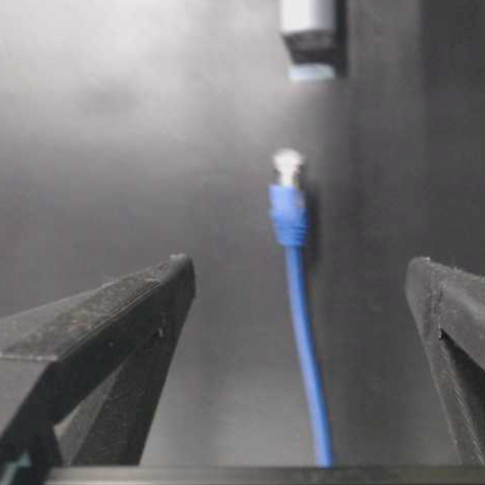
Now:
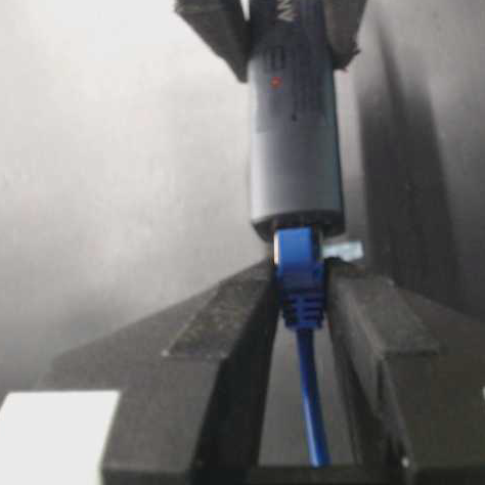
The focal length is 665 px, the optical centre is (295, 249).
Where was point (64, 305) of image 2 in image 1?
[84, 103]
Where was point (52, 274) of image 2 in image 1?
[74, 77]
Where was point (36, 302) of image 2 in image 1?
[60, 98]
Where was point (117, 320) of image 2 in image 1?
[128, 121]
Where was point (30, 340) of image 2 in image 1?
[54, 128]
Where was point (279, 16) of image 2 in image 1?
out of view
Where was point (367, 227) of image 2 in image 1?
[335, 73]
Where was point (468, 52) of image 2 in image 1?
out of view
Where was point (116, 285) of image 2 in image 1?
[128, 93]
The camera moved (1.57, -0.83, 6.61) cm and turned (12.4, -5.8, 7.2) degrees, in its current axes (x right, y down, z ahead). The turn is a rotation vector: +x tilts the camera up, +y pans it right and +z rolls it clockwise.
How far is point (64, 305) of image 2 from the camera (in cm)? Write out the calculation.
Same point in image 1: (84, 103)
Lens distortion: small
Without the rotation = (84, 103) rotated by (-12.4, 5.8, -7.2) degrees = (152, 273)
Shift in x = 152 − 64 = 88 px
Pixels from centre = 152 − 295 = -143 px
Depth = (focal length × move right − pixels from centre × move ahead) ÷ shift = (665 × 1.57 − (-143) × 6.61) ÷ 88 = (1044.05 − (-945.23)) ÷ 88 = 1989.28 ÷ 88 = 22.6 cm
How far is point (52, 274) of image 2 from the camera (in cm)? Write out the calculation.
Same point in image 1: (74, 77)
Lens distortion: small
Without the rotation = (74, 77) rotated by (-12.4, 5.8, -7.2) degrees = (142, 250)
Shift in x = 142 − 52 = 90 px
Pixels from centre = 142 − 295 = -153 px
Depth = (focal length × move right − pixels from centre × move ahead) ÷ shift = (665 × 1.57 − (-153) × 6.61) ÷ 90 = (1044.05 − (-1011.33)) ÷ 90 = 2055.38 ÷ 90 = 22.8 cm
